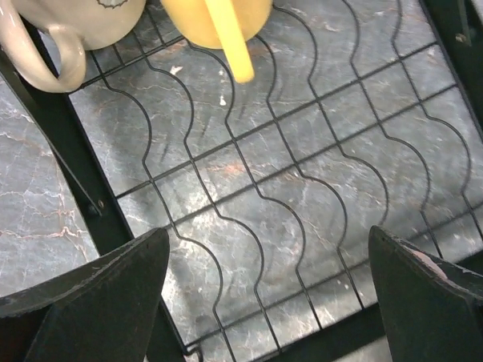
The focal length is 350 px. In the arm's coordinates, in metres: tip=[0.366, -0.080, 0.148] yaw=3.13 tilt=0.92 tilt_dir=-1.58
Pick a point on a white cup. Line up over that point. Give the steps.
White cup: at (85, 24)
Spot straight below the gripper: (268, 222)
Error right in the picture ≈ -0.124 m
Error up in the picture ≈ 0.136 m
Picture right, in the arm's axes = (cos(yaw), sin(yaw)) = (cos(3.13), sin(3.13)) = (-1.000, 0.012)
Picture up, in the arm's axes = (-sin(yaw), cos(yaw)) = (-0.012, -1.000)
Move = error right * picture right + error up * picture up = -0.124 * (-1.000, 0.012) + 0.136 * (-0.012, -1.000) = (0.122, -0.137) m
Goal = tip + move = (0.366, -0.080) + (0.122, -0.137) = (0.488, -0.217) m
Length of the move = sqrt(0.122^2 + (-0.137)^2) = 0.183 m
Already lined up (within 0.02 m)? 0.183 >= 0.02, so no
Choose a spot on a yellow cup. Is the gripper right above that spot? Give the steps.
Yellow cup: at (217, 23)
Spot straight below the gripper: (268, 222)
Error right in the picture ≈ -0.028 m
Error up in the picture ≈ 0.116 m
Picture right, in the arm's axes = (cos(yaw), sin(yaw)) = (cos(3.13), sin(3.13)) = (-1.000, 0.012)
Picture up, in the arm's axes = (-sin(yaw), cos(yaw)) = (-0.012, -1.000)
Move = error right * picture right + error up * picture up = -0.028 * (-1.000, 0.012) + 0.116 * (-0.012, -1.000) = (0.027, -0.116) m
Goal = tip + move = (0.366, -0.080) + (0.027, -0.116) = (0.393, -0.196) m
Length of the move = sqrt(0.027^2 + (-0.116)^2) = 0.119 m
Lined up (within 0.02 m)? 0.119 >= 0.02, so no
